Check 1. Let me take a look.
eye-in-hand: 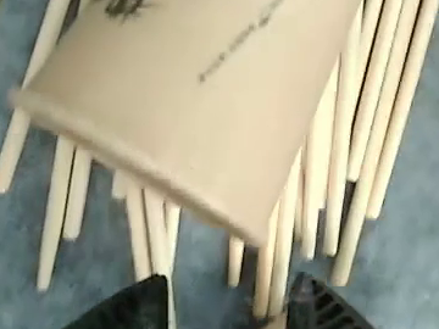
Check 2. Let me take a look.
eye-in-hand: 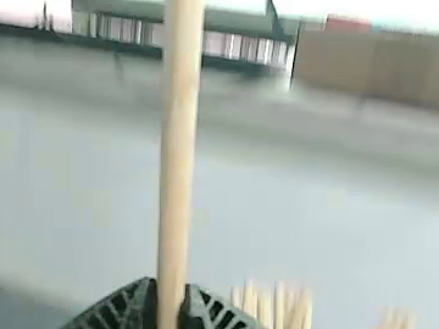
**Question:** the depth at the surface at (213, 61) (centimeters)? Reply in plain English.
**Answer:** Along the camera's viewing axis, the surface at (213, 61) is 45.6 cm out.

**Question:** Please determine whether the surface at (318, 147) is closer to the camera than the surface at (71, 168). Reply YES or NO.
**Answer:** YES.

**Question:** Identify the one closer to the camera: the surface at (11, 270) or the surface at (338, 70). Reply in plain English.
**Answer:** In the depth comparison of the surface at (11, 270) and the surface at (338, 70), the closer one is the surface at (338, 70).

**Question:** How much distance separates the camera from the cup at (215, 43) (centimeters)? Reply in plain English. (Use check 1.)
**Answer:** The range from the camera to the cup at (215, 43) is 11.4 cm.

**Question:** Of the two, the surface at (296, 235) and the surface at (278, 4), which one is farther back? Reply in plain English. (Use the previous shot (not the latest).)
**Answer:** As for the surface at (296, 235) and the surface at (278, 4), the farther away is the surface at (296, 235).

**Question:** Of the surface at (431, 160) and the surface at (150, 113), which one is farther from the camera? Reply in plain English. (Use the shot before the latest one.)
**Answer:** Of the surface at (150, 113) and the surface at (431, 160), the one sitting further away is the surface at (431, 160).

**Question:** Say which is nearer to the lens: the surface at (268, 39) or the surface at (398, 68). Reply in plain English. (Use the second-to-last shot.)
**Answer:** In the depth comparison of the surface at (268, 39) and the surface at (398, 68), the closer one is the surface at (268, 39).

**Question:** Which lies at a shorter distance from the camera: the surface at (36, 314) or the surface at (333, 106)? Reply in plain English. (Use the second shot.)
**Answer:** Between the surface at (36, 314) and the surface at (333, 106), the lens is nearest to the surface at (333, 106).

